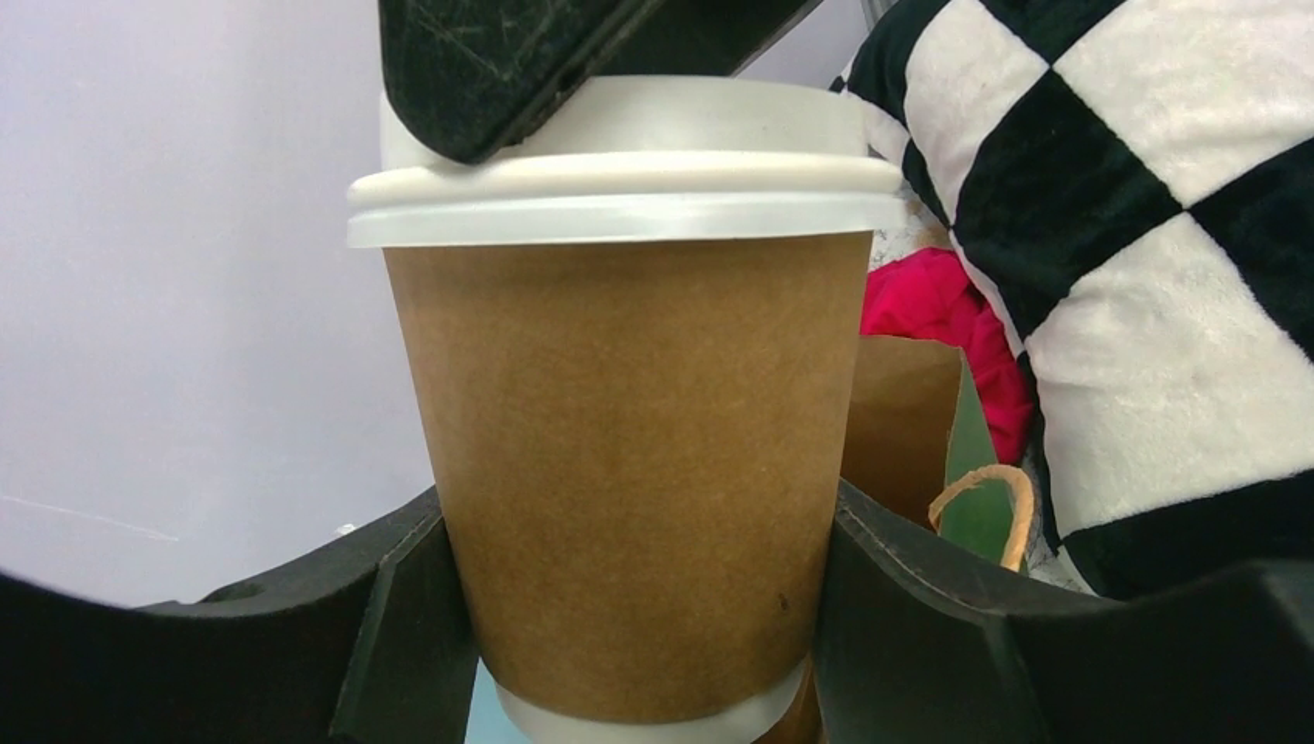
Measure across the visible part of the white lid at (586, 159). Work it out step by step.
Actual size: about 6.3 cm
Endpoints: (384, 165), (866, 153)
Apparent size = sqrt((866 - 384)^2 + (165 - 153)^2) = 482 px
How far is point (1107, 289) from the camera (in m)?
0.388
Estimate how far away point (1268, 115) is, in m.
0.341
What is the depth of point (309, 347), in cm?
57.9
